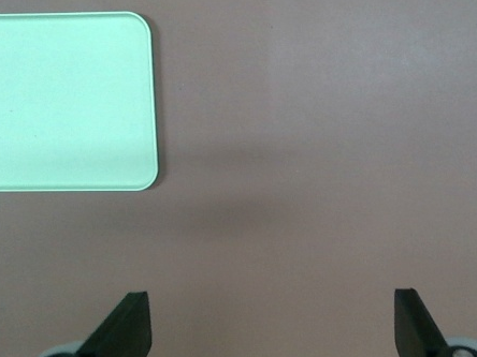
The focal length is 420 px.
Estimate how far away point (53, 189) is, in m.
0.64
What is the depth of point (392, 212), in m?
0.64
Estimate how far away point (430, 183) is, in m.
0.63
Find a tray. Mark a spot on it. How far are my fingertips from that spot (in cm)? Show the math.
Where the fingertips would meet: pixel (272, 296), depth ~ 16.4 cm
Tray: pixel (55, 89), depth ~ 62.2 cm
Forward = object depth - fingertip depth = 62.2 - 16.4 = 45.8 cm
Right of the fingertips ~ -35.8 cm
Down from the fingertips ~ -14.4 cm
Total distance = sqrt(forward**2 + right**2 + down**2) = sqrt(45.8**2 + (-35.8)**2 + (-14.4)**2) = 59.9 cm
